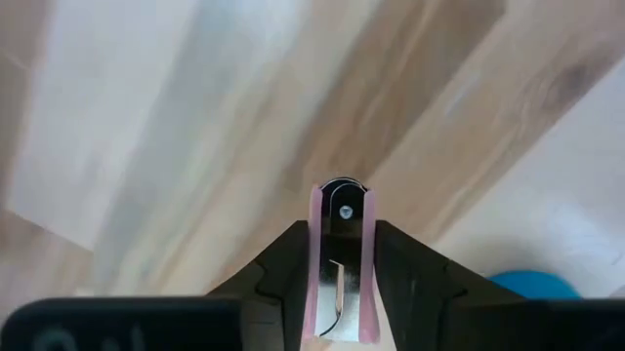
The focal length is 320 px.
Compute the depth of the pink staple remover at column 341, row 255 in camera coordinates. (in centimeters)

10.1 cm

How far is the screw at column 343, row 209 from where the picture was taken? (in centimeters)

10.2 cm

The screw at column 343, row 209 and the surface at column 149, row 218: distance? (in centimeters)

9.6 cm

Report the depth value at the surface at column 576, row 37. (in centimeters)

10.6 cm

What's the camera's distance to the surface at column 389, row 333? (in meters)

0.165 m

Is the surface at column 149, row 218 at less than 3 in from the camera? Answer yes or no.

no

